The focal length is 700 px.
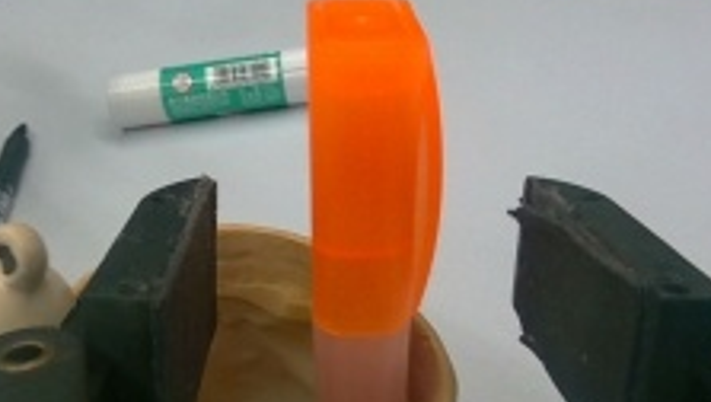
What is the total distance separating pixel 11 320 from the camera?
0.307 ft

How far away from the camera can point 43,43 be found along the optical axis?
41.9 centimetres

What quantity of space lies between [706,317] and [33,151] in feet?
1.020

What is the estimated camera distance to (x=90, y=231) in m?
0.266

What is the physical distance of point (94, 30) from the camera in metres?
0.427

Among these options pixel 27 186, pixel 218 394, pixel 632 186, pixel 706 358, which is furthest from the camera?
pixel 27 186

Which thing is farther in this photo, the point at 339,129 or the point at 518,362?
the point at 518,362

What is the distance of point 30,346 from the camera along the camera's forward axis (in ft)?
0.221

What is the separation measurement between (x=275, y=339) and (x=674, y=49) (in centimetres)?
25.7

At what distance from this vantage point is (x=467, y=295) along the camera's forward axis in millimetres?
219

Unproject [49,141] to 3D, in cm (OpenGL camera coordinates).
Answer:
(-14.7, 2.8, -32.3)

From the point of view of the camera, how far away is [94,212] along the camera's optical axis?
0.900 ft

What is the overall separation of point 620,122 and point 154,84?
0.650 feet

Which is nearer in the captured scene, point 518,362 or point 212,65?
point 518,362

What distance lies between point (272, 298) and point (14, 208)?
193mm

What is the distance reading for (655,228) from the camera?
0.233 m

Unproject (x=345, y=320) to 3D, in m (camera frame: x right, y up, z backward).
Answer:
(-0.001, -0.014, -0.080)

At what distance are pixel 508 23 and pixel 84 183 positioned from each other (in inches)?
8.81

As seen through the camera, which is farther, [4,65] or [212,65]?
[4,65]

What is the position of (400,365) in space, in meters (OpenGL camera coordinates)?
(0.005, -0.021, -0.089)

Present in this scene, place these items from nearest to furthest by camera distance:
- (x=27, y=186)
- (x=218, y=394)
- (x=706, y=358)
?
(x=706, y=358)
(x=218, y=394)
(x=27, y=186)

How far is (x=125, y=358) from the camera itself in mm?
70

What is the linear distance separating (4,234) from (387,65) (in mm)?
59
